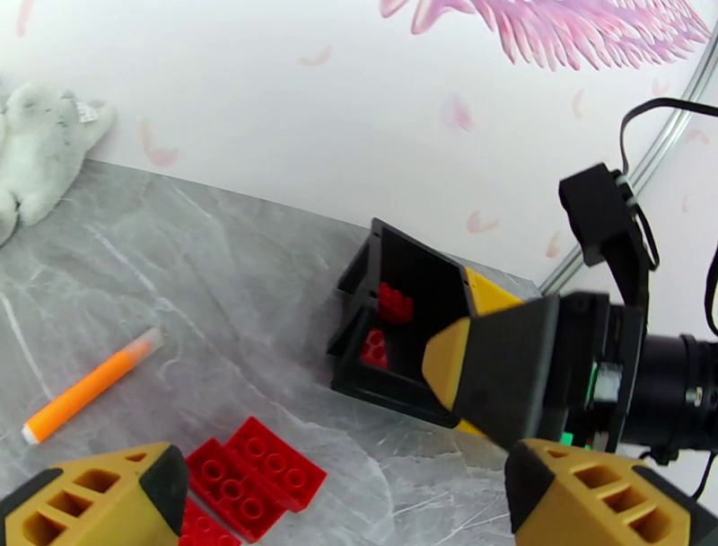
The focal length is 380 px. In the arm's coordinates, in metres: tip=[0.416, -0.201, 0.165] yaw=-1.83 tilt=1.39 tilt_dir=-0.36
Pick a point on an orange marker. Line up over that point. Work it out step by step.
Orange marker: at (58, 412)
Spot straight below the gripper: (235, 536)
Error right in the picture ~ -0.124 m
Error up in the picture ~ 0.039 m
Picture right, in the arm's axes = (cos(yaw), sin(yaw)) = (cos(-1.83), sin(-1.83)) = (-0.256, -0.967)
Picture up, in the arm's axes = (-sin(yaw), cos(yaw)) = (0.967, -0.256)
Move = error right * picture right + error up * picture up = -0.124 * (-0.256, -0.967) + 0.039 * (0.967, -0.256) = (0.069, 0.110) m
New position = tip + move = (0.416, -0.201) + (0.069, 0.110) = (0.485, -0.091) m
Length of the move = sqrt(0.069**2 + 0.110**2) = 0.130 m
Lined up already (within 0.02 m)? 0.130 >= 0.02, so no
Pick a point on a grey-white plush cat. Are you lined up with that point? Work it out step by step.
Grey-white plush cat: at (46, 143)
Spot straight below the gripper: (235, 536)
Error right in the picture ~ -0.248 m
Error up in the picture ~ 0.204 m
Picture right, in the arm's axes = (cos(yaw), sin(yaw)) = (cos(-1.83), sin(-1.83)) = (-0.256, -0.967)
Picture up, in the arm's axes = (-sin(yaw), cos(yaw)) = (0.967, -0.256)
Move = error right * picture right + error up * picture up = -0.248 * (-0.256, -0.967) + 0.204 * (0.967, -0.256) = (0.261, 0.188) m
New position = tip + move = (0.416, -0.201) + (0.261, 0.188) = (0.677, -0.013) m
Length of the move = sqrt(0.261**2 + 0.188**2) = 0.322 m
Lined up (within 0.02 m)? 0.322 >= 0.02, so no
